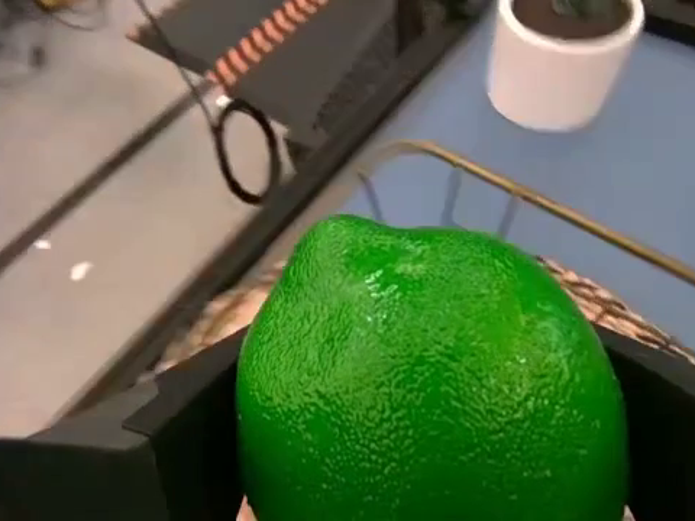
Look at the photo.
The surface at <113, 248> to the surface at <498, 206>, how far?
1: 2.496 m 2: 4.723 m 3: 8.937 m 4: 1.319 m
4
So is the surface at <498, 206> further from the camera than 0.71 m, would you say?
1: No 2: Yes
1
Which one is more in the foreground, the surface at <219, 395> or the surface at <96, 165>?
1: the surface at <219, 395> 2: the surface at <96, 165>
1
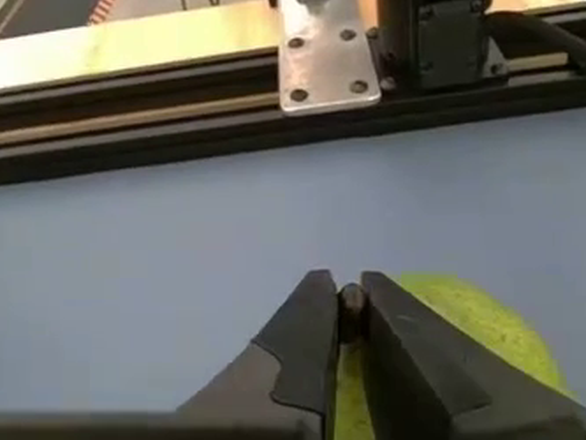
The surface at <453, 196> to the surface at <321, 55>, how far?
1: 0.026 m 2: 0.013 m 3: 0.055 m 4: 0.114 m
4
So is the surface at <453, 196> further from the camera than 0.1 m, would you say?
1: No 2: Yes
2
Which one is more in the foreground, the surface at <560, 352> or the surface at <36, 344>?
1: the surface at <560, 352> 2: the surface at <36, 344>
1
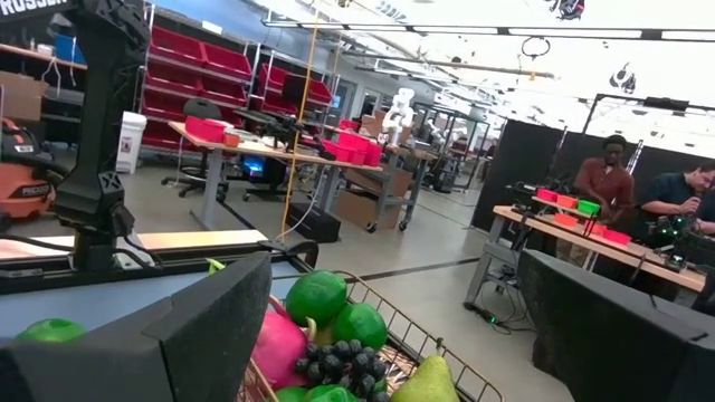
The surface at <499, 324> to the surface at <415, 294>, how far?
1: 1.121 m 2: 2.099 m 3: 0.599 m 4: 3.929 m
3
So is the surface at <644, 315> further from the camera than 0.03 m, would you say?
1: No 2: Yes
2
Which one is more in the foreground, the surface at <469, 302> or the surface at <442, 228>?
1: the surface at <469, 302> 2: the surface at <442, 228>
1
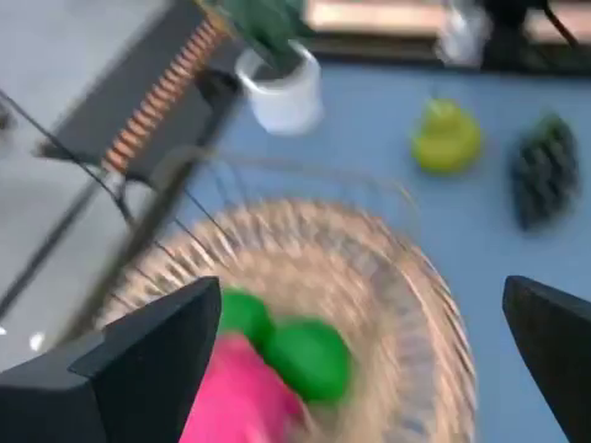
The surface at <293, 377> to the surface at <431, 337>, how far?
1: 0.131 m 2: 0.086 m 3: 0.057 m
1
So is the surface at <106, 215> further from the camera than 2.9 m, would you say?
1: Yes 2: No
2
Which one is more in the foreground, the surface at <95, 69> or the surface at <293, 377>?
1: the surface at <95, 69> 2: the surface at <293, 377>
2
